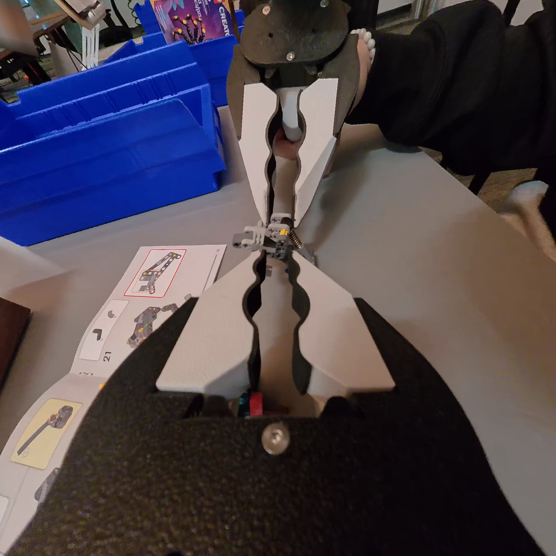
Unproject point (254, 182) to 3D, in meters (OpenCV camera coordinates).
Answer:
(-0.016, -0.067, 0.165)

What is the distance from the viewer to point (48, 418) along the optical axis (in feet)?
0.526

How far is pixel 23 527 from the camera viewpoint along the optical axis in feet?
0.435

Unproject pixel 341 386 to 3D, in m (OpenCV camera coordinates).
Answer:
(0.017, 0.030, 0.064)

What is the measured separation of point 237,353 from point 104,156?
261mm

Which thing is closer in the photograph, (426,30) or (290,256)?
(290,256)

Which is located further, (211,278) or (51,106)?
(51,106)

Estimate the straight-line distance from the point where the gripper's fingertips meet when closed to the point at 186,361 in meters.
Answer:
0.095

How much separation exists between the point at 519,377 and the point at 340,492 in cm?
16.3

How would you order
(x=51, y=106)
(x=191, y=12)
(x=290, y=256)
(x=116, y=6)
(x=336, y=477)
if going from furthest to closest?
(x=116, y=6) → (x=191, y=12) → (x=51, y=106) → (x=290, y=256) → (x=336, y=477)

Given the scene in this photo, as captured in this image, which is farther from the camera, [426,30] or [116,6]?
[116,6]

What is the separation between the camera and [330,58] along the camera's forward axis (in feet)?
0.521

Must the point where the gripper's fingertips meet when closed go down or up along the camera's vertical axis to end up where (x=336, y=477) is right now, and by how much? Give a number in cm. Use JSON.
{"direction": "down", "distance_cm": 5.2}

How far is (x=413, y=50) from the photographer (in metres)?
0.210

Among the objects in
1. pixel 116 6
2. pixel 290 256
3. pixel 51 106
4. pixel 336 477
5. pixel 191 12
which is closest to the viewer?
pixel 336 477

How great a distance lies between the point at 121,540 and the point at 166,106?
10.33 inches

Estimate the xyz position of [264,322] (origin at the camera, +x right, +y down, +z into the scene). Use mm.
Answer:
(-10, 36, 186)

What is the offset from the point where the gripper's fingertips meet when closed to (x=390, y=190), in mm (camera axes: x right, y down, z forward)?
(116, -76, 87)

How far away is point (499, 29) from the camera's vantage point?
0.203 metres

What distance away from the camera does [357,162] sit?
0.273 meters

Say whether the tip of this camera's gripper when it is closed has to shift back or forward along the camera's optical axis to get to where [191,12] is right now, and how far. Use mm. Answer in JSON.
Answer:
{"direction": "forward", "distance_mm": 273}

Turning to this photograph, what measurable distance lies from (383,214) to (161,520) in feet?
0.800

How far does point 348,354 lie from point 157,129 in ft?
0.837

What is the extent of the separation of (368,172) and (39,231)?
398mm

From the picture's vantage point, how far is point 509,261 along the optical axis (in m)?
0.176

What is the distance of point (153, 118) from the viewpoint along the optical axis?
20.9cm

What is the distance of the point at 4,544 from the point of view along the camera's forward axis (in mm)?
131
